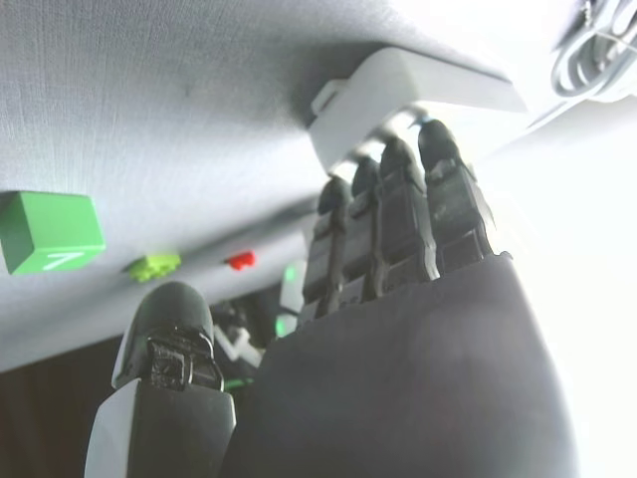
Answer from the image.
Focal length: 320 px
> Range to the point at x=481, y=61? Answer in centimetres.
Estimated at 21.3 cm.
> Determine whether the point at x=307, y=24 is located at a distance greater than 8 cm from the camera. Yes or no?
Yes
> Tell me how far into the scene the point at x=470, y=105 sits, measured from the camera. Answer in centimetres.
18.1 cm from the camera.
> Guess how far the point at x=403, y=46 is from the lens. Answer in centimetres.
Estimated at 16.3 cm.
